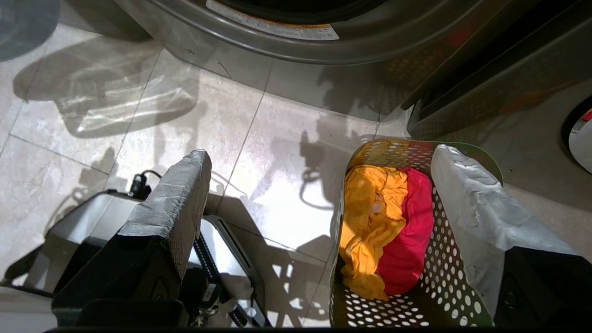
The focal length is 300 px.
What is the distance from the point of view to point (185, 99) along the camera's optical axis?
852 millimetres

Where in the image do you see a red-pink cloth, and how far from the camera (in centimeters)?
[410,241], 69.6 centimeters

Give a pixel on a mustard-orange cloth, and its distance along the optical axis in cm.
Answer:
(369, 222), 72.4 cm

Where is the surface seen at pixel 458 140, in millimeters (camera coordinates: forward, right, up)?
(616, 334, 56)

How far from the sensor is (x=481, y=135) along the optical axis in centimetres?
55.0

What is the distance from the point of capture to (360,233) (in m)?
0.718

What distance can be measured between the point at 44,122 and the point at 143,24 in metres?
0.495

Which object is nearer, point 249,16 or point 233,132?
point 249,16

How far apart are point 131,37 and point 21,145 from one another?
0.459 m

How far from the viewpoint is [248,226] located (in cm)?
82.3

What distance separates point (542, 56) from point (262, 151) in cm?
63.1

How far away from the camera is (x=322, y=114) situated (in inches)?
32.56

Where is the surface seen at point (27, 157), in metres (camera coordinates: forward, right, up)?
(0.866, -0.795, 0.030)

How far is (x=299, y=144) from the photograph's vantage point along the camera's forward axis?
2.713 ft

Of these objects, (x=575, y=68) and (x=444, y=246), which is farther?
(x=444, y=246)

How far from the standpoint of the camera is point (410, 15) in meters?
0.384

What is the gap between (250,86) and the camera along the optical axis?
815 millimetres

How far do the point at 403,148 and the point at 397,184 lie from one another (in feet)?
0.608

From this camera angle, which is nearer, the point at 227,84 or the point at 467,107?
the point at 467,107
